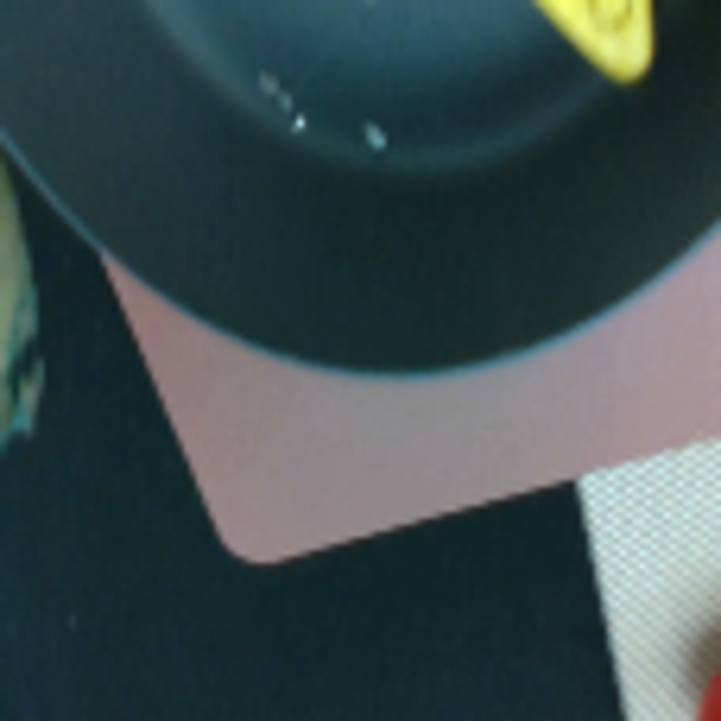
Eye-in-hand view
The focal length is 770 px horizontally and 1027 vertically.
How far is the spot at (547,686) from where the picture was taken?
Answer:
That's 0.232 meters.
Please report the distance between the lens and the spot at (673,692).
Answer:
About 0.234 meters.
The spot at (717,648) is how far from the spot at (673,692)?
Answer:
Roughly 0.018 meters in a straight line.
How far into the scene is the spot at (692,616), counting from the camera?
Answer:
It's roughly 0.218 meters from the lens.
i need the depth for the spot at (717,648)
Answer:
Estimated at 0.224 meters.
